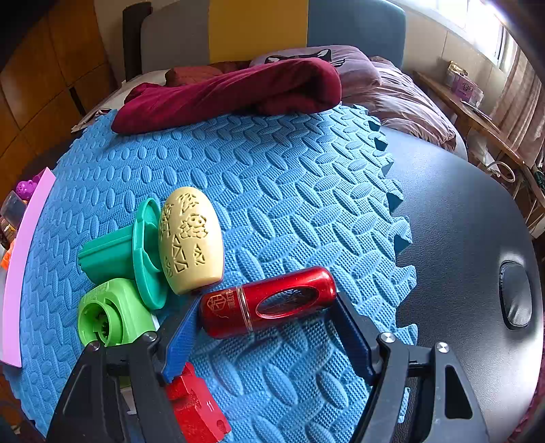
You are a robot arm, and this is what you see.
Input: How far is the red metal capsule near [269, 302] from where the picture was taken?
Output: 103 mm
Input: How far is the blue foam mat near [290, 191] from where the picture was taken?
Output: 164 mm
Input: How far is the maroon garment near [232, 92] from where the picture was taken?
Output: 188 mm
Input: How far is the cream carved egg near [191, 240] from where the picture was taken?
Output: 107 mm
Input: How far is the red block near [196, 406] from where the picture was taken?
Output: 67 mm
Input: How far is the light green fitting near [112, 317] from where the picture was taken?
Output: 75 mm
